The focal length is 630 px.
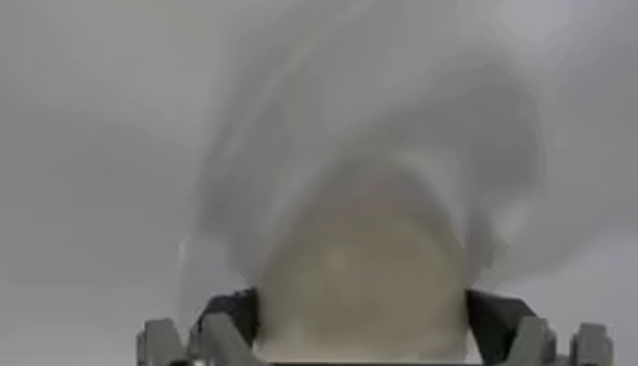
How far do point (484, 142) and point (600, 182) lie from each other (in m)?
0.046

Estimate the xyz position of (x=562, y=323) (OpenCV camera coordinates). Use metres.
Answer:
(0.092, 0.053, 0.235)

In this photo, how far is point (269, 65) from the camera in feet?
0.820

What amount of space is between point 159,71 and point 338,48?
78 mm

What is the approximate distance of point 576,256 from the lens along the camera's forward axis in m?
0.234

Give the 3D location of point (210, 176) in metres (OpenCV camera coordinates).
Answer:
(-0.043, -0.003, 0.252)

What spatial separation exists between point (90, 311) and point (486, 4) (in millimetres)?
196

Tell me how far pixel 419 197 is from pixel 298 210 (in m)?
0.047

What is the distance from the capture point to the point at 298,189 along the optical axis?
236mm

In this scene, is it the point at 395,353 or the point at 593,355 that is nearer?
the point at 593,355

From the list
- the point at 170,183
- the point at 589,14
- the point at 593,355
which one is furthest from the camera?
the point at 170,183

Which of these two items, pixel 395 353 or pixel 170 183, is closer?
pixel 395 353

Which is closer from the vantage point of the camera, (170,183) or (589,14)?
(589,14)

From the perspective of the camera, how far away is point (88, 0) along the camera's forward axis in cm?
25.7

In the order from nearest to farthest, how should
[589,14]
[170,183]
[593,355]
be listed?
[593,355], [589,14], [170,183]

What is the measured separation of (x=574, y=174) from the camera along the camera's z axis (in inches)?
9.13

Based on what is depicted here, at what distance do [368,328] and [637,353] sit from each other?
0.103 meters

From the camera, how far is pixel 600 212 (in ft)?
0.761

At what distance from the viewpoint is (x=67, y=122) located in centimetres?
25.7

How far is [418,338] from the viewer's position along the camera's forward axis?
22.5cm

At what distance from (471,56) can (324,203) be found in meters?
0.077

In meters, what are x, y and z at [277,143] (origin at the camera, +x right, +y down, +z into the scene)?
(-0.015, -0.015, 0.230)

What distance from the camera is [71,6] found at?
257 mm
